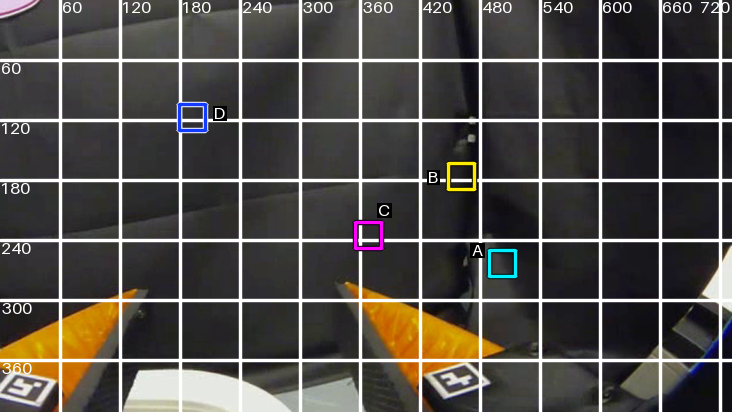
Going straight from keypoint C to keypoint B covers 10 inches.
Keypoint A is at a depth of 34 inches.
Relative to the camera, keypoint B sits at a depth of 34 inches.
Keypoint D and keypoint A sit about 30 inches from each other.
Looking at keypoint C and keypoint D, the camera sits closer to keypoint D.
